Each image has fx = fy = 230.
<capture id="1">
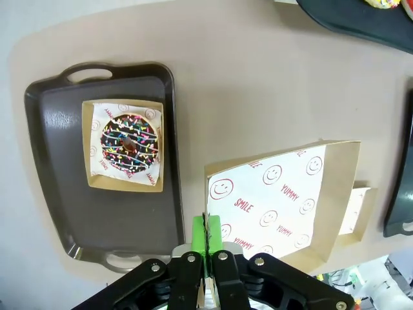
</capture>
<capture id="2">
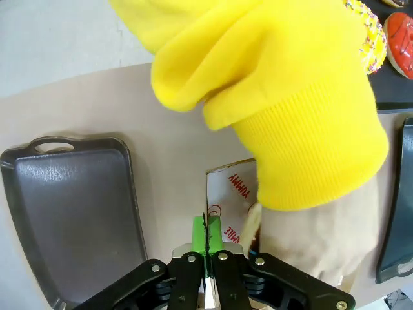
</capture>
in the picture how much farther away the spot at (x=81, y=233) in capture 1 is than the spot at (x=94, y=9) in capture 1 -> 140 millimetres
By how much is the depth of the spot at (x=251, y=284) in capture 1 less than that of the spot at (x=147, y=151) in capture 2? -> 256 millimetres
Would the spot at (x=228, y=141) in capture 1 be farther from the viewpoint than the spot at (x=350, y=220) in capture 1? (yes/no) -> no
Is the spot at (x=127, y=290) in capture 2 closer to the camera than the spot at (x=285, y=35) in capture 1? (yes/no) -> yes
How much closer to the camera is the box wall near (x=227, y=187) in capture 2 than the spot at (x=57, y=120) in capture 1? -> 216 millimetres
